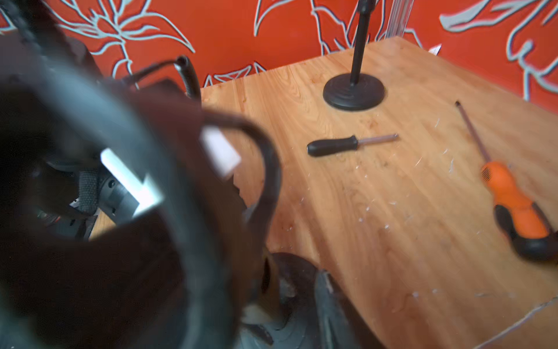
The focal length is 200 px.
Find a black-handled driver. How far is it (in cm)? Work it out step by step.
Location: (322, 147)
Edges: (307, 150), (398, 135)
Size in the image = sqrt((398 - 307)^2 + (150 - 135)^2) = 92 px
Real size: about 14.4 cm
Distance from the camera = focal length * real size / size in the image = 200 * 14.4 / 92 = 31.3 cm
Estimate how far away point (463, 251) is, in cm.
20.3
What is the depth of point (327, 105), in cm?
39.5
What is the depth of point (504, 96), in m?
0.334
